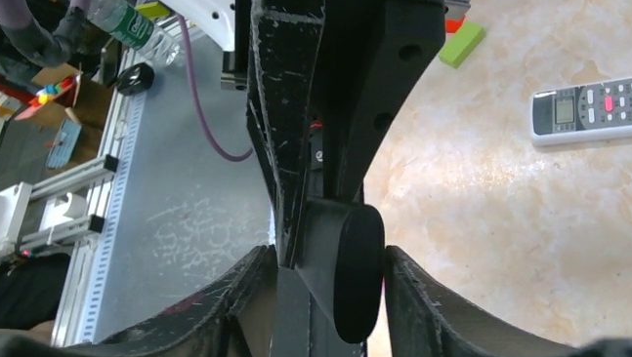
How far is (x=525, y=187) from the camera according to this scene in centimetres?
38.4

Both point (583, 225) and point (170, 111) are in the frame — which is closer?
point (583, 225)

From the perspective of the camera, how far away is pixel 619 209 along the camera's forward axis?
1.096 feet

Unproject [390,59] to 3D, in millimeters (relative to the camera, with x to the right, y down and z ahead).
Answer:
(24, -39, 138)

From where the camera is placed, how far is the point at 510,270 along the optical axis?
364 millimetres

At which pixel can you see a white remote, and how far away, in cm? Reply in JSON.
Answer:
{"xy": [621, 106], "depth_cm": 34.7}

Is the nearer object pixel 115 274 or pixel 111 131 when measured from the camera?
pixel 115 274

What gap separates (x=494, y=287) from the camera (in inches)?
14.44

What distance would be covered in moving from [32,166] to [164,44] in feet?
9.564

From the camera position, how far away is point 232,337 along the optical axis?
9.0 centimetres

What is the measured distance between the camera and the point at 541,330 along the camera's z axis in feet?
1.093

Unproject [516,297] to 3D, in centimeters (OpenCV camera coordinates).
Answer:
(17.4, 10.3, 35.3)

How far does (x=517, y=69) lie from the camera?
434 millimetres

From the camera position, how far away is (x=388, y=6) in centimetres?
13.0

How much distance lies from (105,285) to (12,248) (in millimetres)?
306

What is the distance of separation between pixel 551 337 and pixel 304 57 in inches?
12.62

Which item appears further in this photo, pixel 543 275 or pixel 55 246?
pixel 55 246

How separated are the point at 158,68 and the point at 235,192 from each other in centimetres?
41.4
